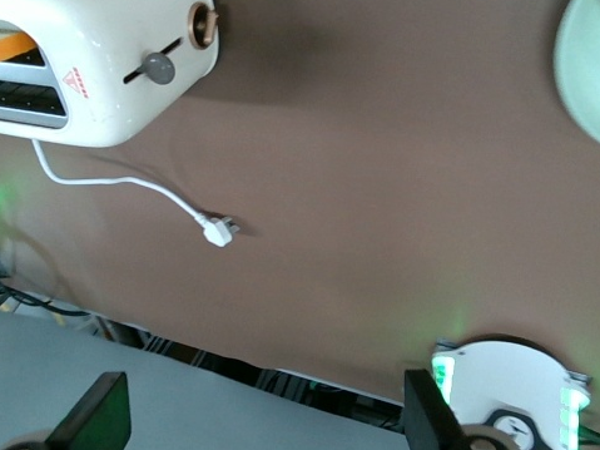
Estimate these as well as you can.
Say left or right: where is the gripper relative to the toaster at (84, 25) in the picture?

right

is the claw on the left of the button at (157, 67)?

no

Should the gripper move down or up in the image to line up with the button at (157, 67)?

up

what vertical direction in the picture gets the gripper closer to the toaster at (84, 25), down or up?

up

